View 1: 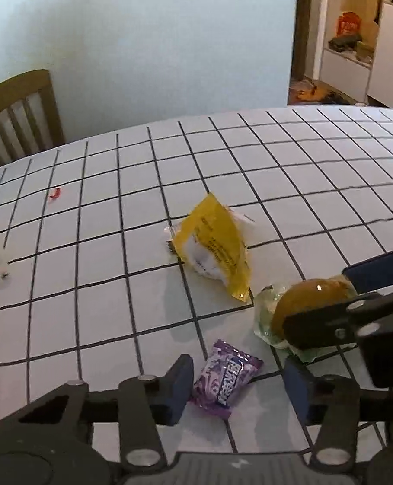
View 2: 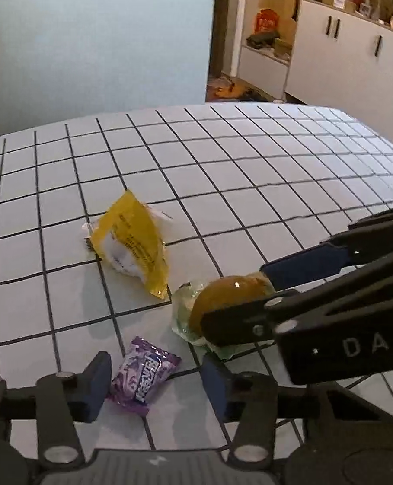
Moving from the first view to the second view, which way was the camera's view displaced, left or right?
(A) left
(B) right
(B) right

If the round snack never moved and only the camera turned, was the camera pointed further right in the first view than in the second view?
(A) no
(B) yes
(A) no

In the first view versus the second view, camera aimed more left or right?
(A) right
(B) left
(B) left

